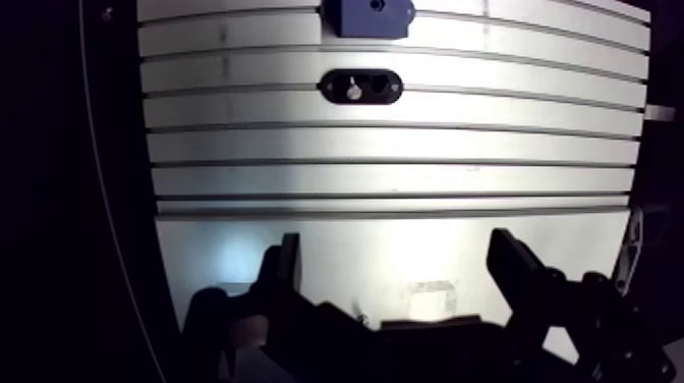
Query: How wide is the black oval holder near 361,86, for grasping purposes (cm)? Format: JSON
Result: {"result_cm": 4}
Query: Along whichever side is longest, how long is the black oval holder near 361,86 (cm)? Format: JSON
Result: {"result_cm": 11}
